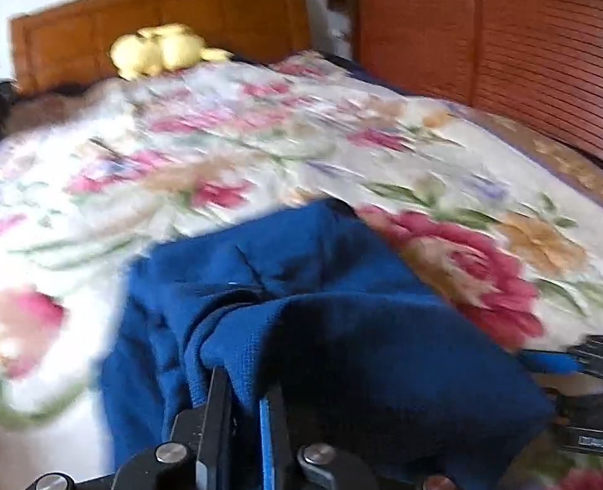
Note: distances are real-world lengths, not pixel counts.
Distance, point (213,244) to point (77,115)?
Between point (213,244) and point (77,115), the distance is 1091 millimeters.
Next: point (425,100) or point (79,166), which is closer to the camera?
From the camera's viewpoint, the closer of point (425,100) and point (79,166) is point (79,166).
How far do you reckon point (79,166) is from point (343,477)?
The actual distance between point (79,166) and point (343,477) is close to 761 millimeters.
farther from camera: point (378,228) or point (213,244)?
Between point (213,244) and point (378,228), the one that lies farther from the camera is point (378,228).
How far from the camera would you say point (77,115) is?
The estimated depth of point (77,115) from the camera is 1073 millimeters.
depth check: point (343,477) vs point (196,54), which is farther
When point (343,477) and point (196,54) are compared by camera distance, the farther is point (196,54).
